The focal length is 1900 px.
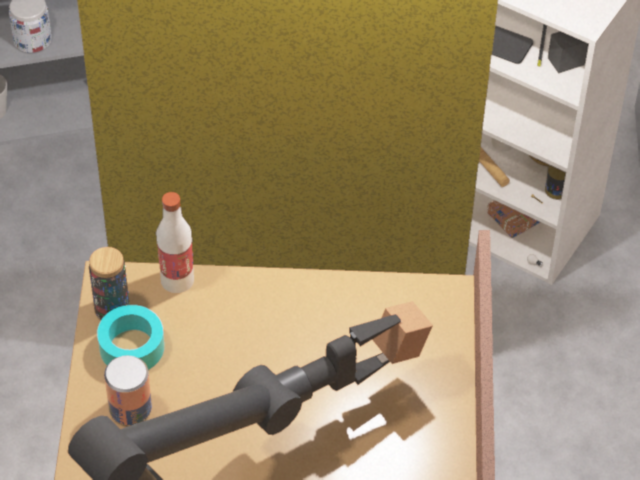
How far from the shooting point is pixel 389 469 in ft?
10.508

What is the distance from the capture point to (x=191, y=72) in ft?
11.295

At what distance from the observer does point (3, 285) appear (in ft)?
14.022

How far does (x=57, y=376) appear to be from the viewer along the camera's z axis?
162.38 inches

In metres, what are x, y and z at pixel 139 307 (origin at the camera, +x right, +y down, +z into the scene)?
(-0.317, 0.119, 3.345)

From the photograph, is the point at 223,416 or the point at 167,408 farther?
the point at 167,408

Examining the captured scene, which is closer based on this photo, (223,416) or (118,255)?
(223,416)

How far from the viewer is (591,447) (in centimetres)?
403.0

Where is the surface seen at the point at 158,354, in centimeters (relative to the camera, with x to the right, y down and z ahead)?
(-28.2, 20.0, 331.6)

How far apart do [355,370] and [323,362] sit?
0.209 feet

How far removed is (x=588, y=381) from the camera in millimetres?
4133

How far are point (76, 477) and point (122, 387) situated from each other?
0.173 meters

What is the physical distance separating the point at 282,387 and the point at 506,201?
4.006ft

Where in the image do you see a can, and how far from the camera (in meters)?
(128, 390), 3.166 meters

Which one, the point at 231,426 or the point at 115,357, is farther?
the point at 115,357

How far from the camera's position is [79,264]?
4313 mm

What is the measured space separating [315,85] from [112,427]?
3.100 ft

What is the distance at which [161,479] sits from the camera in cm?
293.7
